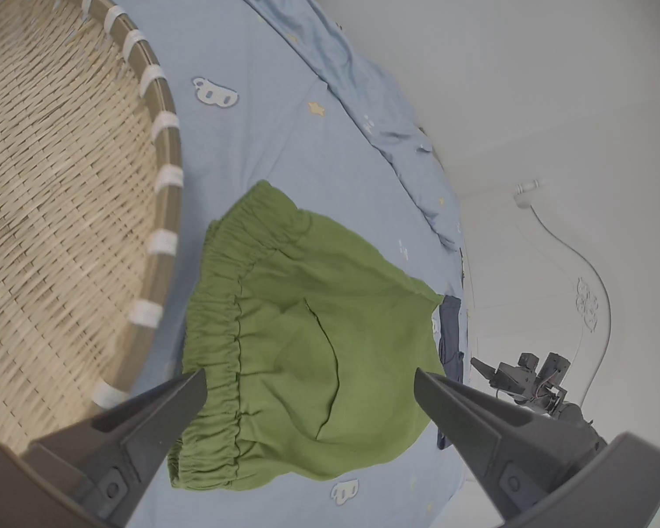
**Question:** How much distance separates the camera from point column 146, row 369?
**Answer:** 9.9 cm

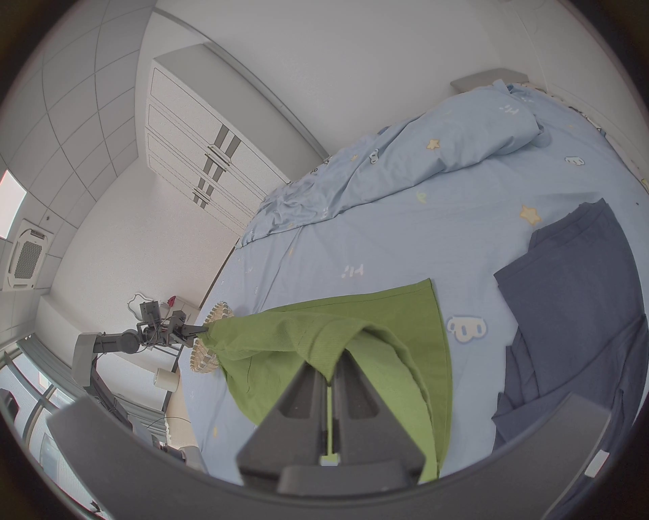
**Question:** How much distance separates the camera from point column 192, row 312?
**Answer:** 264.1 cm

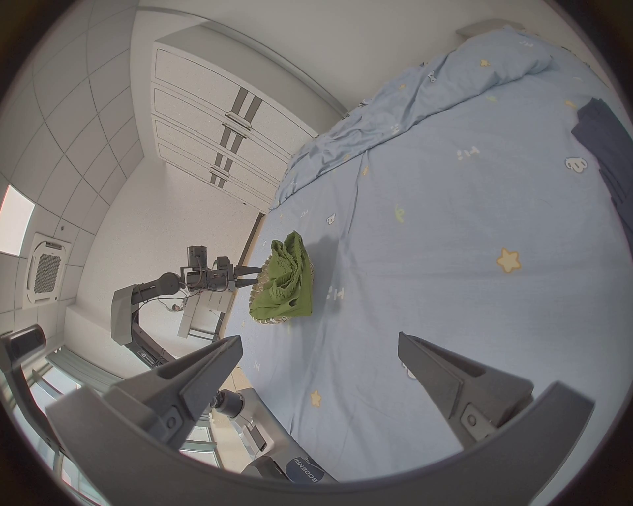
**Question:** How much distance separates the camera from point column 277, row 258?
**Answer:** 44.4 cm

